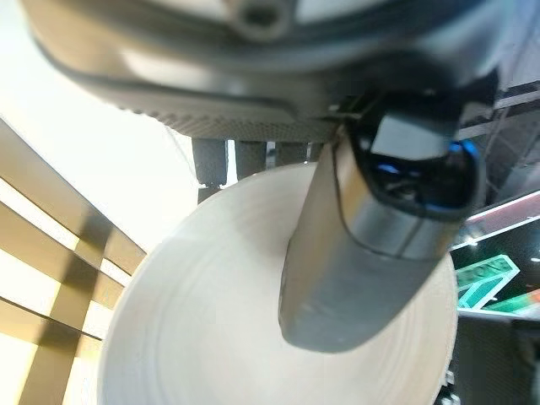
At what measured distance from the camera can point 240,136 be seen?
0.255 ft

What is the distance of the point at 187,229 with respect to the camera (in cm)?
9.7

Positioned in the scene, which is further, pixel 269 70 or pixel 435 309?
pixel 435 309

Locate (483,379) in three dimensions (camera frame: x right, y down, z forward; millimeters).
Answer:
(94, 77, 119)

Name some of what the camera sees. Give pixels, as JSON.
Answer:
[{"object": "plate", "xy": [202, 330]}]

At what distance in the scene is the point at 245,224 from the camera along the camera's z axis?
97 millimetres

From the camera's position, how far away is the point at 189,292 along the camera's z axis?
4.03 inches

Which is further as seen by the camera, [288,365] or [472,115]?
[288,365]

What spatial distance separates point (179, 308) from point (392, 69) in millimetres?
105

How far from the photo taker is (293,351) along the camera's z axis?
128mm

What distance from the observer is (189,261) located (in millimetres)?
98

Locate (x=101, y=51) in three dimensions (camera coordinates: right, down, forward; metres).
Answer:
(-0.039, -0.035, 0.055)

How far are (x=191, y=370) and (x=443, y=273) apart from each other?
11.4 centimetres

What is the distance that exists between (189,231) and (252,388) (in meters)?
0.083

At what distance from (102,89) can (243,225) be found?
0.057 meters

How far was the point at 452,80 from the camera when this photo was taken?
0.045m

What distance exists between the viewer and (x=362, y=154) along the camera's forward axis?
48mm

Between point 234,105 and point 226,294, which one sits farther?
point 226,294
